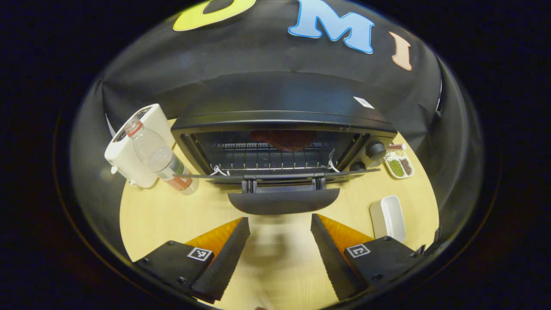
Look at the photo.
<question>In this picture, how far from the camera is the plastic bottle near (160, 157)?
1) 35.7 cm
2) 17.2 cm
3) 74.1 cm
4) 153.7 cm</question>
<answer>2)</answer>
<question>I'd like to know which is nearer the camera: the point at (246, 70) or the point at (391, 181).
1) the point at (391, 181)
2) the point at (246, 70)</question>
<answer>1)</answer>
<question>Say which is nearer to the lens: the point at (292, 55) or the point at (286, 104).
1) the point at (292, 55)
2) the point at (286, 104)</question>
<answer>2)</answer>
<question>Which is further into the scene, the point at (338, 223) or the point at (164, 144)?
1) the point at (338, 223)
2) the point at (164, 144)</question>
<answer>2)</answer>
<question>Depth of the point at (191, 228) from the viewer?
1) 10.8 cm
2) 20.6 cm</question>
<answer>2)</answer>
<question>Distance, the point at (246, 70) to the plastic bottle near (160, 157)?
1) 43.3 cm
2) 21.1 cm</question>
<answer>1)</answer>
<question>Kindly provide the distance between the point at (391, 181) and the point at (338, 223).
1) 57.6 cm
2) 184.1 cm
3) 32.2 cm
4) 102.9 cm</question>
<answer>3)</answer>
